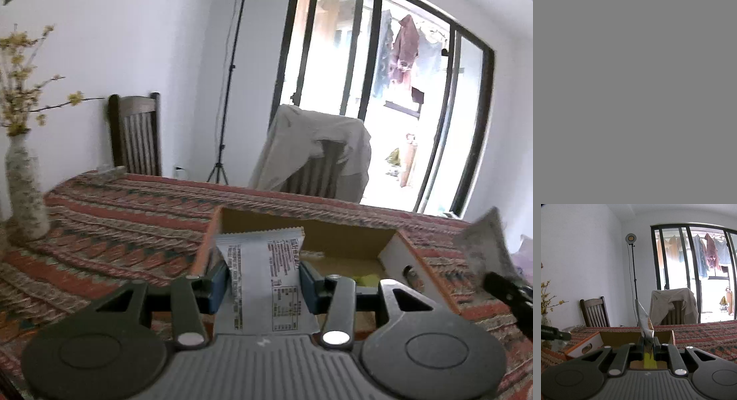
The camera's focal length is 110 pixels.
distance from the silver snack packet at pixel [646, 323] to the beige garment at pixel [673, 308] is roughly 1.112 m
distance from the spot at pixel [581, 347] to the spot at pixel [568, 310] is roughly 0.605 m
distance from the spot at pixel [726, 335] to the spot at pixel [733, 335] is roughly 0.037 m
distance from the spot at pixel [563, 319] to the spot at pixel [660, 262] is roughly 1.851 m
Of the silver snack packet at pixel [646, 323] and the beige garment at pixel [673, 308], the more distant from the viewpoint is the beige garment.
